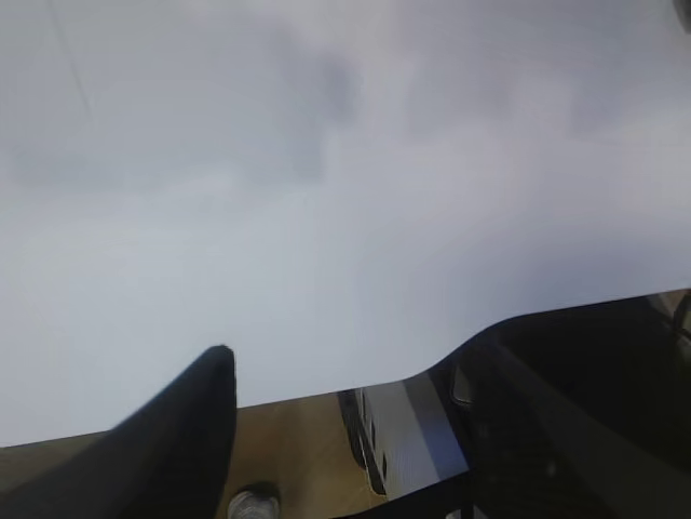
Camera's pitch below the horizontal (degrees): 67
